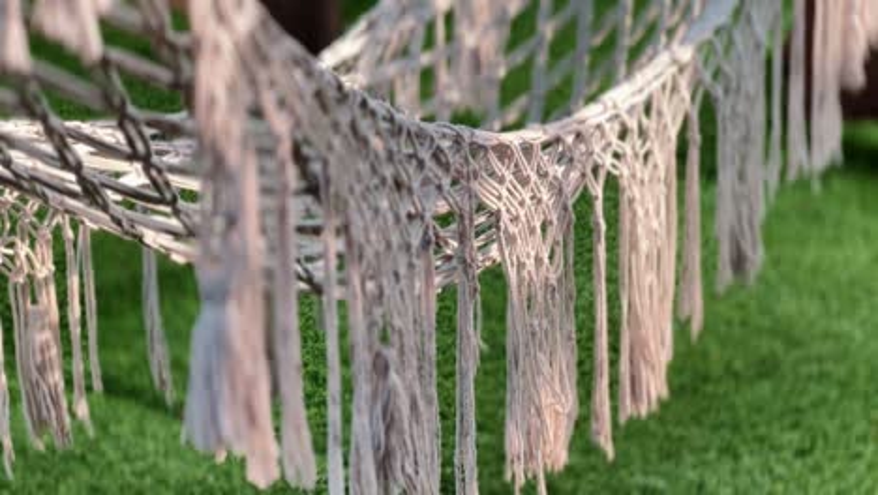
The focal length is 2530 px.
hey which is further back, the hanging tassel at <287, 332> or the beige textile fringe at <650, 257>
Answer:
The beige textile fringe.
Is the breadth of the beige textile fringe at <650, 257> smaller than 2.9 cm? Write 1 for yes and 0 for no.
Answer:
0
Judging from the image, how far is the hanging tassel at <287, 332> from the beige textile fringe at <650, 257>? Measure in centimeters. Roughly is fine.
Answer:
104 cm.
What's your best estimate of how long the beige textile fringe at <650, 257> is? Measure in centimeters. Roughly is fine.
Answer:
36 cm.
